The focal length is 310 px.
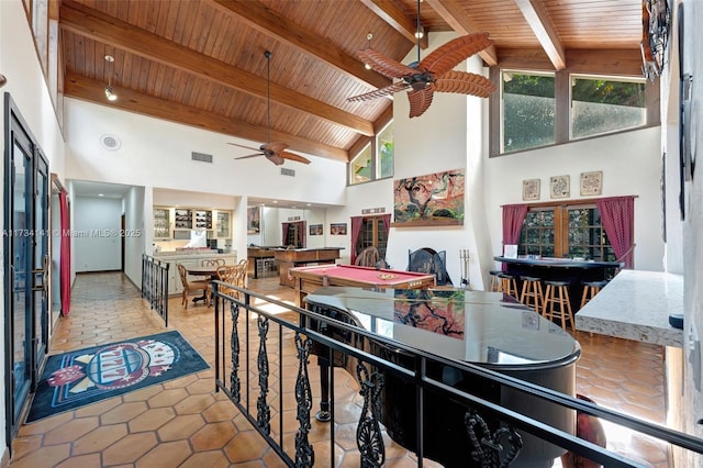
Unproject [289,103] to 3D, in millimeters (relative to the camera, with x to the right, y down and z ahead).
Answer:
(-1537, -3224, 7648)

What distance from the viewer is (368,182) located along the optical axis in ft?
32.0

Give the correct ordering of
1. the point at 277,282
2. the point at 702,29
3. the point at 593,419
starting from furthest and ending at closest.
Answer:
the point at 277,282 > the point at 593,419 > the point at 702,29

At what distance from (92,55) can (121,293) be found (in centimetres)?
478

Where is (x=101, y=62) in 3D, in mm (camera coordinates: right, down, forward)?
(-4776, -3286, 5902)

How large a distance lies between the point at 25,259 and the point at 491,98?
7.98 m

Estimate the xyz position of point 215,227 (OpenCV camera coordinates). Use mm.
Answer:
(-3789, -169, 8625)

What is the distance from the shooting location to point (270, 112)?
8.34 m

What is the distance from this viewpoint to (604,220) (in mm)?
5340

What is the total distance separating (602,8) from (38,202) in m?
7.26

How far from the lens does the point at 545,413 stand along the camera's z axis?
1220mm

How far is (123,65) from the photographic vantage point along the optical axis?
6.07 m

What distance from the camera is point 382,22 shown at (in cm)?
667

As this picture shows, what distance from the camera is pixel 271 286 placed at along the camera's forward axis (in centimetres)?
819

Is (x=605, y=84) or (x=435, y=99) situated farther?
(x=435, y=99)

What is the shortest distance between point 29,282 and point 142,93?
5608 mm

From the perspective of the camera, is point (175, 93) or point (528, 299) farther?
point (175, 93)

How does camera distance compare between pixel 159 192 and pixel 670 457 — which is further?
pixel 159 192

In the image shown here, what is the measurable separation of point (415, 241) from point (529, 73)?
4.23 metres

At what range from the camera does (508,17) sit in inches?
205

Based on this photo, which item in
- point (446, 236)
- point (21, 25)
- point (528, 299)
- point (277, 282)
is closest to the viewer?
point (21, 25)

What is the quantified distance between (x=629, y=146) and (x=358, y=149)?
22.4 ft

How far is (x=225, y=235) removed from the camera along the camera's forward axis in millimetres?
8828
